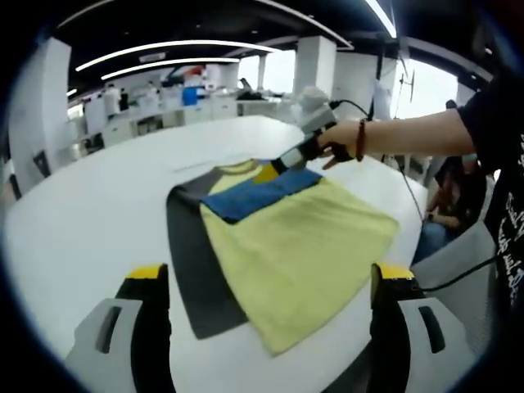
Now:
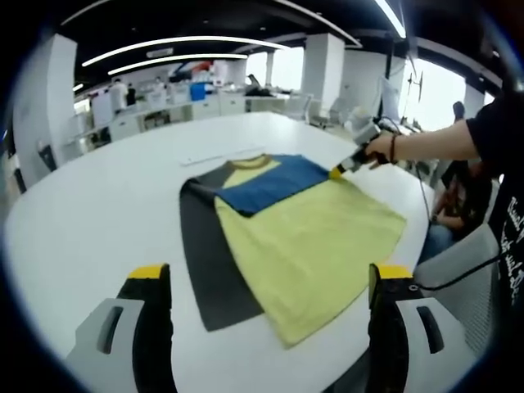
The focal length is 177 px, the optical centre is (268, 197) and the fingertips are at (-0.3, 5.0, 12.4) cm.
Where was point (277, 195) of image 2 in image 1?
[263, 201]
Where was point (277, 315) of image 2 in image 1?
[263, 324]
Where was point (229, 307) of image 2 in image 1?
[216, 316]
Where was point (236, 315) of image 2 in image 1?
[223, 323]
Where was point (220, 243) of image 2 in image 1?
[206, 251]
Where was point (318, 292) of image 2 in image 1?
[305, 300]
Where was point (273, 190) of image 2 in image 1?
[258, 196]
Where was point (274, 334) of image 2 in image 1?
[260, 343]
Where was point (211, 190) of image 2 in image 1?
[197, 197]
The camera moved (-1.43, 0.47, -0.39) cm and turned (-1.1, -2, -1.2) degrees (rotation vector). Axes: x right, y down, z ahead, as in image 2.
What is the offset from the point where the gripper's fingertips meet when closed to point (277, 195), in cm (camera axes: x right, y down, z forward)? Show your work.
Match in image 1: (263, 201)
Lens distortion: small
Without the rotation = (263, 201) rotated by (1.1, 2, 1.2) degrees = (269, 198)
Shift in x = 269 - 277 = -8 px, too small to triangulate
Estimated depth ≈ 36.5 cm
Right of the camera ≈ 1.9 cm
Down from the camera ≈ -0.6 cm
From the fingertips = (right, down, depth) - fingertips = (1.9, -0.6, 36.5) - (-0.3, 5.0, 12.4) = (2.2, -5.6, 24.1) cm
Is that point where the fingertips would close? no
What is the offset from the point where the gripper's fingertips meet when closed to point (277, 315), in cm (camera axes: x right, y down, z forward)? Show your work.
Match in image 1: (263, 324)
Lens distortion: too large to triangulate
Estimated depth ≈ 17.9 cm
Right of the camera ≈ 1.1 cm
Down from the camera ≈ 14.2 cm
From the fingertips = (right, down, depth) - fingertips = (1.1, 14.2, 17.9) - (-0.3, 5.0, 12.4) = (1.4, 9.2, 5.5) cm
Is that point where the fingertips would close? no
